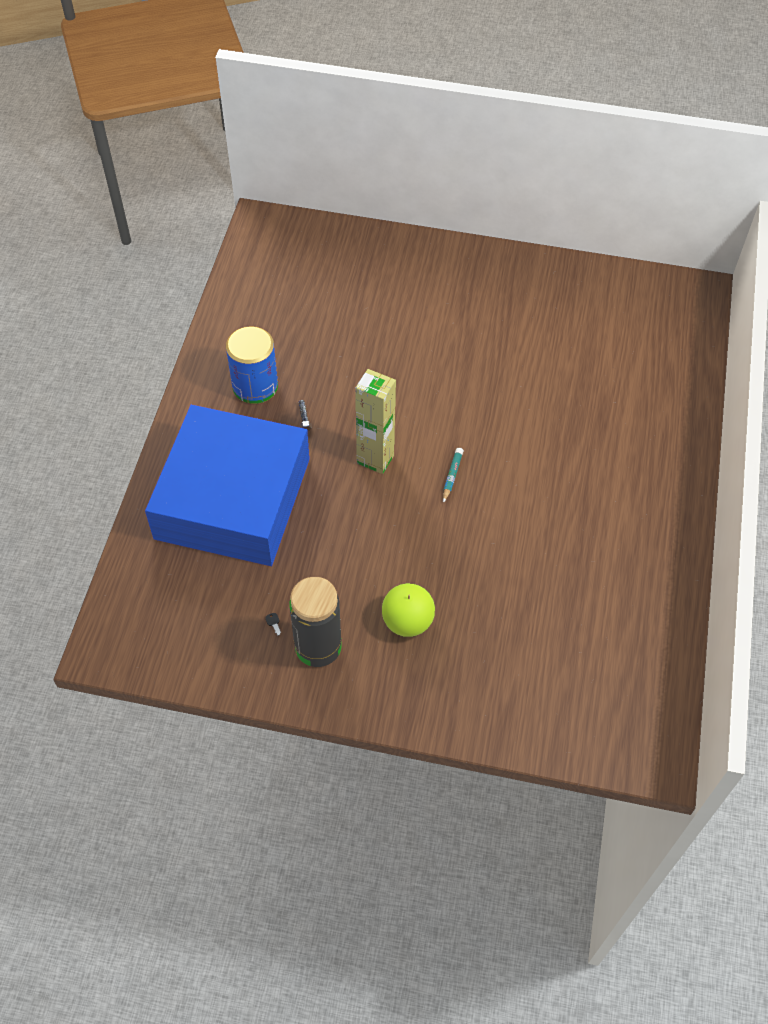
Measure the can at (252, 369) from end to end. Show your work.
True size ≈ 12.4 cm
Edge pixels: (247, 327), (257, 403)
Apparent size = √((257 - 247)² + (403 - 327)²) = 77 px
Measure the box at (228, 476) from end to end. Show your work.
True size ≈ 21.3 cm
Edge pixels: (211, 552), (243, 416)
Apparent size = √((243 - 211)² + (552 - 416)²) = 140 px
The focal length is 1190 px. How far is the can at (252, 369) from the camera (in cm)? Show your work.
Depth = focal length · true size / apparent size = 1190 · 12.4 / 77 = 191.6 cm
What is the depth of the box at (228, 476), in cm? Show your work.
Depth = focal length · true size / apparent size = 1190 · 21.3 / 140 = 181.1 cm
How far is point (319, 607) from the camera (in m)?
1.55
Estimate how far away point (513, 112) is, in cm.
189.1
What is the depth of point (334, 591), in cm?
156.6
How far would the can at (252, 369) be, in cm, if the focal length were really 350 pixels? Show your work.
Depth = focal length · true size / apparent size = 350 · 12.4 / 77 = 56.4 cm
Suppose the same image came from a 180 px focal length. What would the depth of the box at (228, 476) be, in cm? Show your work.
Depth = focal length · true size / apparent size = 180 · 21.3 / 140 = 27.4 cm
